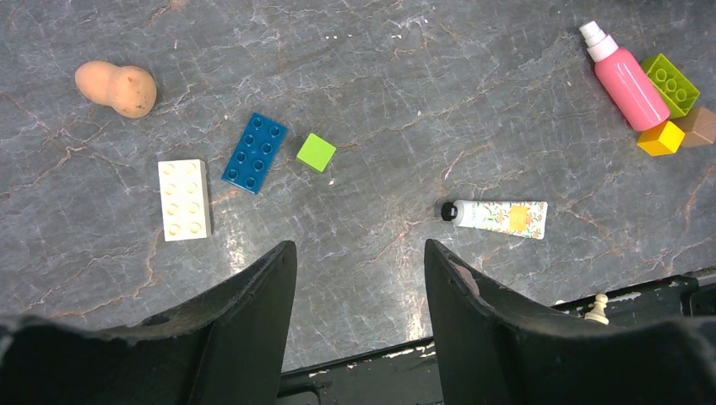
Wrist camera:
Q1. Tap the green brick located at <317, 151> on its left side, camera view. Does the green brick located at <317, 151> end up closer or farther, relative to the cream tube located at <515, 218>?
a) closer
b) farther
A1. a

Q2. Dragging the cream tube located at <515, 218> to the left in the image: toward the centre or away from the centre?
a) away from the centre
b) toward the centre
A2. b

